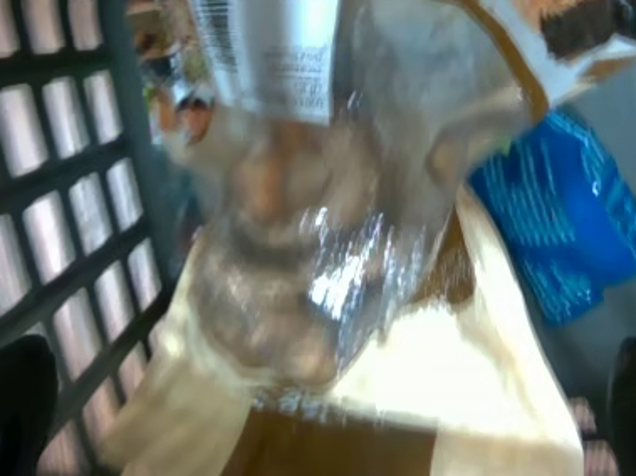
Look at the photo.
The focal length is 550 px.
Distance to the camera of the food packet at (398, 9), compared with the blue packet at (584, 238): closer.
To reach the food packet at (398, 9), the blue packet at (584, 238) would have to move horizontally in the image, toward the left.
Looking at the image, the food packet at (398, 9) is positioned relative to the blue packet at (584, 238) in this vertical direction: up.
